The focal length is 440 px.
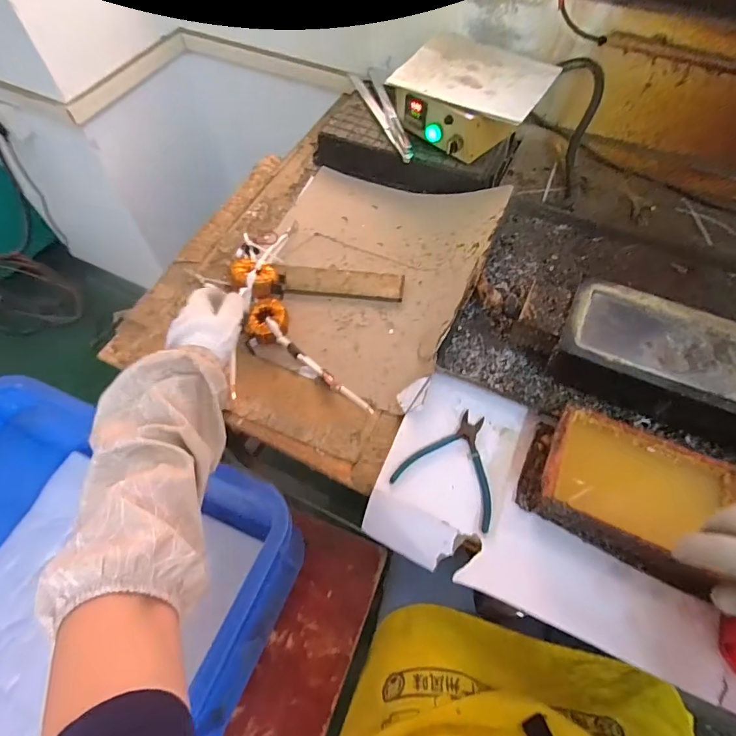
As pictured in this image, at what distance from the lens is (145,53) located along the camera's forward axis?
1.042 metres

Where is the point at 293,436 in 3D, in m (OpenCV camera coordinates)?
(-0.104, 0.095, 0.612)

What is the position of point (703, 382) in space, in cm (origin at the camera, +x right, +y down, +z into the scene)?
(41.1, 1.8, 53.6)

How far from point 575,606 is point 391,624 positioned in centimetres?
21.6

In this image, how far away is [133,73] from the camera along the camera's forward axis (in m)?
1.037

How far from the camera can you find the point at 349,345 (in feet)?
2.255

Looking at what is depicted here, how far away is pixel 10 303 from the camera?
1.589 m

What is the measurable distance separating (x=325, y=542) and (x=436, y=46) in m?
0.889

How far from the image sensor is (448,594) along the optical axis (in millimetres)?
628

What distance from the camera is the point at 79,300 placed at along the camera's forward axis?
168.2 centimetres

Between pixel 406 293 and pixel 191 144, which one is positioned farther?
pixel 191 144

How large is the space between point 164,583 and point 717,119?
3.536ft

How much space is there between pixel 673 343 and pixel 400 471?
1.251ft

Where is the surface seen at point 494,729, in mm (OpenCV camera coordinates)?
(130, 371, 450)

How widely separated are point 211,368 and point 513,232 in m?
0.597

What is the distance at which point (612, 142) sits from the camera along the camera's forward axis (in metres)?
0.864

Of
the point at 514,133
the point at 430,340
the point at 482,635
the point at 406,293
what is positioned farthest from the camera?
the point at 514,133

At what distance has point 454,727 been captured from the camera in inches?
17.59

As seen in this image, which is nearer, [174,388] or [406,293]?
[174,388]

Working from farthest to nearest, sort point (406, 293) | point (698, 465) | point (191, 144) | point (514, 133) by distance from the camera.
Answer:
point (191, 144), point (514, 133), point (406, 293), point (698, 465)

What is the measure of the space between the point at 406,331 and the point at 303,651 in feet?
1.517

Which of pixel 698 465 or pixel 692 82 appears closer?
pixel 698 465

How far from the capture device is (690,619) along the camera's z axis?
46.4 centimetres
